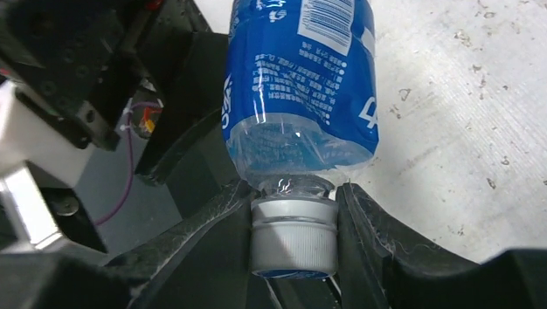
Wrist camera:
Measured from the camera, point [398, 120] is 15.3 inches away.
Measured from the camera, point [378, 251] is 3.0 inches away.
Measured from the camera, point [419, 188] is 14.5 inches away.
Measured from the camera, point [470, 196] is 13.6 inches away.
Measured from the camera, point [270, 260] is 4.6 inches away.
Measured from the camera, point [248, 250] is 4.9 inches away.
